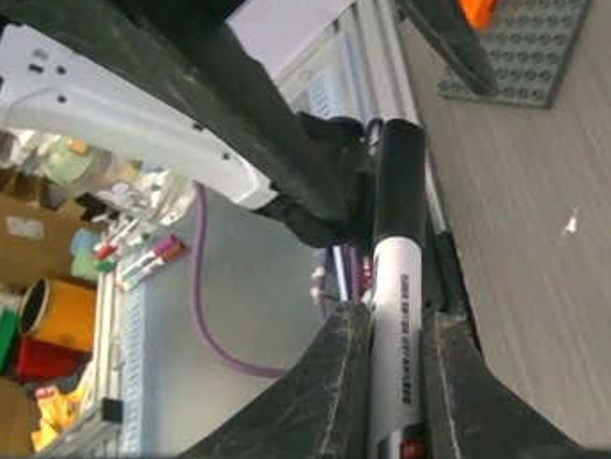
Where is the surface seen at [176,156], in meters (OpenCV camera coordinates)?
(-0.085, -0.049, 0.534)

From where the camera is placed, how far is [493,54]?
2.089 feet

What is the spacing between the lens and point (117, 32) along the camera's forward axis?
0.188 m

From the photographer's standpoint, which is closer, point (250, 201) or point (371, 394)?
point (371, 394)

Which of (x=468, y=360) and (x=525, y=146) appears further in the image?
(x=525, y=146)

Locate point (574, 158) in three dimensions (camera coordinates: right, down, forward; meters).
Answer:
(0.199, -0.052, 0.543)

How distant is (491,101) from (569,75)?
2.90 inches

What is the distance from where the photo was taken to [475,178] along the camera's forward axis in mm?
618

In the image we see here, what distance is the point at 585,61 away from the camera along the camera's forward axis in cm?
56.5

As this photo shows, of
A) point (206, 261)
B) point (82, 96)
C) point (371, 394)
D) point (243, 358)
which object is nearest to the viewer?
point (371, 394)

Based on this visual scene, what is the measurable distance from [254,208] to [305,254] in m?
0.203

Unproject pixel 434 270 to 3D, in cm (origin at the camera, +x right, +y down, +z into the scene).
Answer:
(10.6, 3.3, 61.6)

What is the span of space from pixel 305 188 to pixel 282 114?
2.4 cm

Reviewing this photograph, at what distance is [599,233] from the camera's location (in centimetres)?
50.6

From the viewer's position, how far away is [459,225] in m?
0.615

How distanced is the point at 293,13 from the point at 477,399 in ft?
2.661

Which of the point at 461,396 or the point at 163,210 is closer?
the point at 461,396

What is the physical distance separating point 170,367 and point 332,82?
375 millimetres

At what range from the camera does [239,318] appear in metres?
0.827

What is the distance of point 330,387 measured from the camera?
10.1cm

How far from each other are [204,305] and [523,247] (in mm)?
441

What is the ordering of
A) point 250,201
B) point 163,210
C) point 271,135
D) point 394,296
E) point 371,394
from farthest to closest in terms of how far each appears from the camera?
point 163,210 > point 250,201 > point 271,135 > point 394,296 > point 371,394

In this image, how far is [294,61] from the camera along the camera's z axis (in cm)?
90.7
